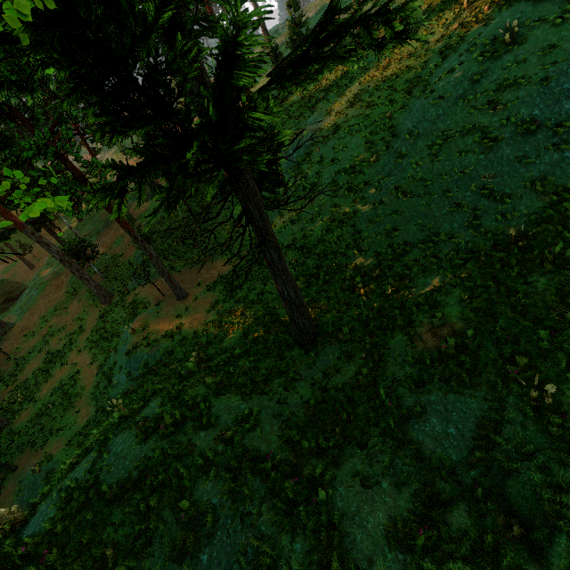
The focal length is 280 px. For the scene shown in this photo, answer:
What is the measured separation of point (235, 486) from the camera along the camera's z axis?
6453 mm

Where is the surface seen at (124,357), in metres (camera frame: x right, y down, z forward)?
(-10.12, 4.57, 17.94)

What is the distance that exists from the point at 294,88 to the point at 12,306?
4841 centimetres

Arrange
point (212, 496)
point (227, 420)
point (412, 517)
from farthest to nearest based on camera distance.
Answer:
point (227, 420) > point (212, 496) > point (412, 517)

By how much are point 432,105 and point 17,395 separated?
34410mm

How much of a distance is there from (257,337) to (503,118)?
1407 centimetres

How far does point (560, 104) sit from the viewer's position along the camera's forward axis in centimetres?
1032

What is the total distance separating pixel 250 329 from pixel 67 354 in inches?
772

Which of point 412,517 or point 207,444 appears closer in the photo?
point 412,517

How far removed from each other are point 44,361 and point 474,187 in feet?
109

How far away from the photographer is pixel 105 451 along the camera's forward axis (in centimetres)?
876

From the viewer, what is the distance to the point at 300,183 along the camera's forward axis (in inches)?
805

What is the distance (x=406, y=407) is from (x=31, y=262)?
5960 centimetres

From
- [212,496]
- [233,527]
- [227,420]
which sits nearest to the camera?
[233,527]

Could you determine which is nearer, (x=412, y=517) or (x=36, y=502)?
(x=412, y=517)

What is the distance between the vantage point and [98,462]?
8.39 m

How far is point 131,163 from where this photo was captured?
52.8 metres

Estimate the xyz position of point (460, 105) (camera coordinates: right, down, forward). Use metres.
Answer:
(8.10, -8.30, 13.19)

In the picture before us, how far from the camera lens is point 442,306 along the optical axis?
965 cm

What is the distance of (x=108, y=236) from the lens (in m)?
37.4

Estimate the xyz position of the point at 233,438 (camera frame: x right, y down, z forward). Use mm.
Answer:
(-1392, 4176, 7746)

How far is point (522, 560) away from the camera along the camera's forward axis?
14.8 feet

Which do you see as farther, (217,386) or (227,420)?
(217,386)
